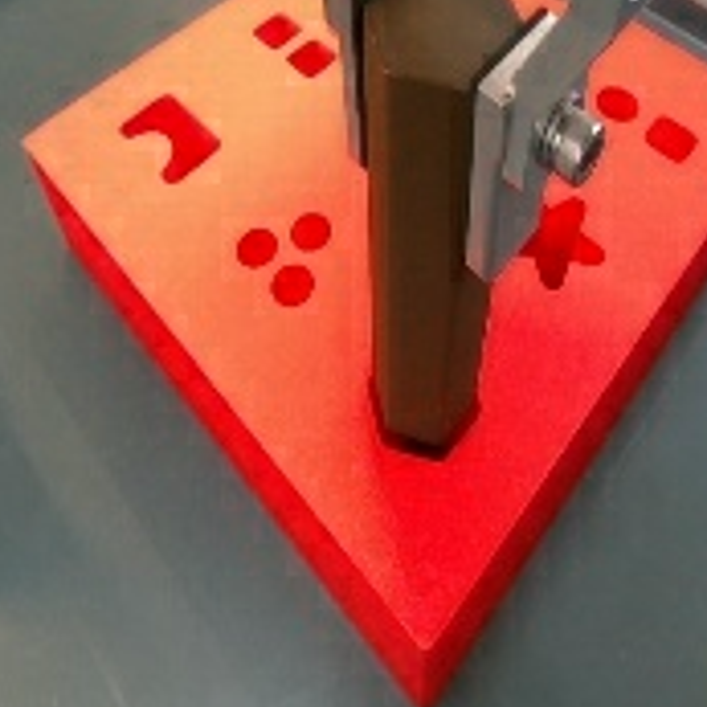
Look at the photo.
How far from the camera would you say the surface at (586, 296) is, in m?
approx. 0.215 m
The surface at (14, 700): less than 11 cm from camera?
nope
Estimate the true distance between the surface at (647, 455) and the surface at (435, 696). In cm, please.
approx. 10.9 cm
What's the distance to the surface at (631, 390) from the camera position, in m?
approx. 0.241 m
